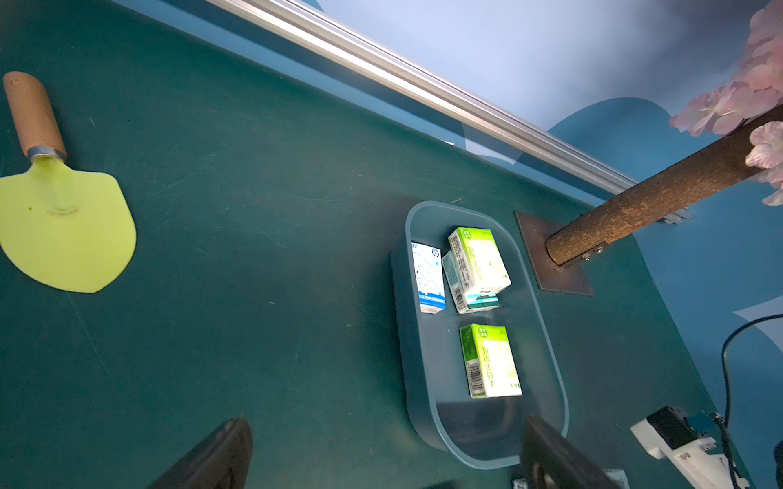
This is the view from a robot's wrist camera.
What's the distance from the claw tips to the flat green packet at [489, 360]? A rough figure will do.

Approximately 23cm.

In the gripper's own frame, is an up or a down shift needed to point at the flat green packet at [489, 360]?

You'd move down.

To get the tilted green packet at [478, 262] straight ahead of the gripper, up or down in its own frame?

Move the gripper down.

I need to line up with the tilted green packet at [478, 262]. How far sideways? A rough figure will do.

Looks like 10cm right.

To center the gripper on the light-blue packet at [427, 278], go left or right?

Right for the light-blue packet at [427, 278].

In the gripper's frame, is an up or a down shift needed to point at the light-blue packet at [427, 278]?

It's down.

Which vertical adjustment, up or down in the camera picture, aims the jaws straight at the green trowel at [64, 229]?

It's up.

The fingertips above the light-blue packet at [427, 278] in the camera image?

No.

